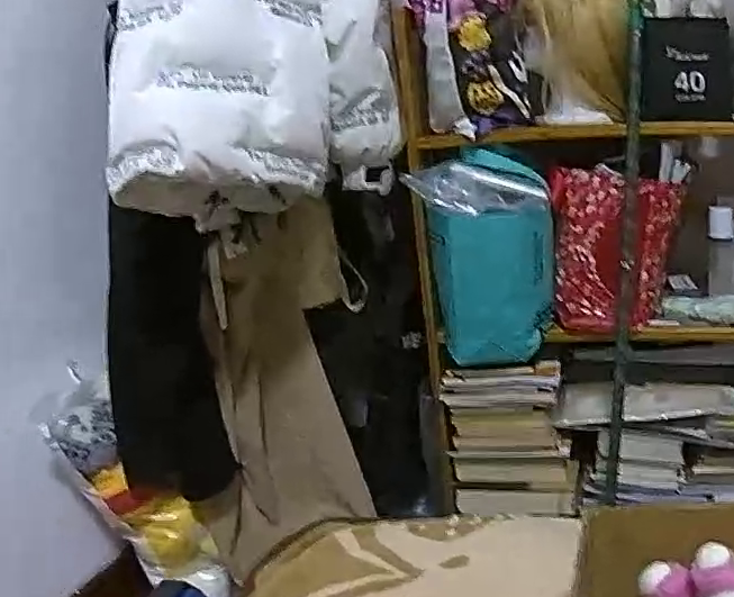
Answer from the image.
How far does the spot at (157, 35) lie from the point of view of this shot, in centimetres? 78.1
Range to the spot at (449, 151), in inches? 43.1
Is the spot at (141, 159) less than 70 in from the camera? yes
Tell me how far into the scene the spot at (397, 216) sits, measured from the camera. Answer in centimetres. 128.3
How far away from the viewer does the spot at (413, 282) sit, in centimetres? 125.2
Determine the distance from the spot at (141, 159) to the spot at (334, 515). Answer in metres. 0.714
